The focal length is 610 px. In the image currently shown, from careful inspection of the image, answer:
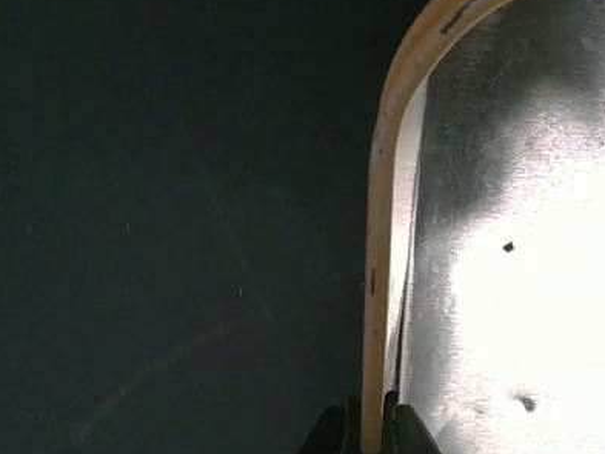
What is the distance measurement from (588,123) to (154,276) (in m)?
0.103

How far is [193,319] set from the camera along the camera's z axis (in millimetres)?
153

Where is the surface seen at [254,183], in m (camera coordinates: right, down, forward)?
(-0.010, -0.009, 0.132)

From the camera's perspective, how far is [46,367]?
0.174 m

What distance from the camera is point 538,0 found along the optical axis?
0.317ft

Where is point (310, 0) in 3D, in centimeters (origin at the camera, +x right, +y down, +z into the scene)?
(0.2, -4.2, 11.2)

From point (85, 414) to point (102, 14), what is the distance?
112 millimetres

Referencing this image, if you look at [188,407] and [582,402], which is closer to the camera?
[582,402]

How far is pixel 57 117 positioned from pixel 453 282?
93mm

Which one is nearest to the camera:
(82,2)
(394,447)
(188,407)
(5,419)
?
(394,447)

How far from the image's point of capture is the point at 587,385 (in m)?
0.125

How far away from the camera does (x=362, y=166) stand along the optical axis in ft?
0.405

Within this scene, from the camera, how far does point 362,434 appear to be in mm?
83

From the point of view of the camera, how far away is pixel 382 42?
0.111 meters

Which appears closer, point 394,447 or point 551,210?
point 394,447

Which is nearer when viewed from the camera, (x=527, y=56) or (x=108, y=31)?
(x=527, y=56)

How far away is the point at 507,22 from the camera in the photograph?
9.9 centimetres

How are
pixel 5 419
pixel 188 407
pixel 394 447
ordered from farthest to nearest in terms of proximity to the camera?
pixel 5 419
pixel 188 407
pixel 394 447

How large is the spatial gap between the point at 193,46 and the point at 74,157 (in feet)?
0.133

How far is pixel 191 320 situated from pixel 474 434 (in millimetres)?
74

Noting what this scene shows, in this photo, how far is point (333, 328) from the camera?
142 mm

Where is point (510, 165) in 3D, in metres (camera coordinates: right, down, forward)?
(0.039, -0.012, 0.110)

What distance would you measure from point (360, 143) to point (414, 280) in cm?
3.0
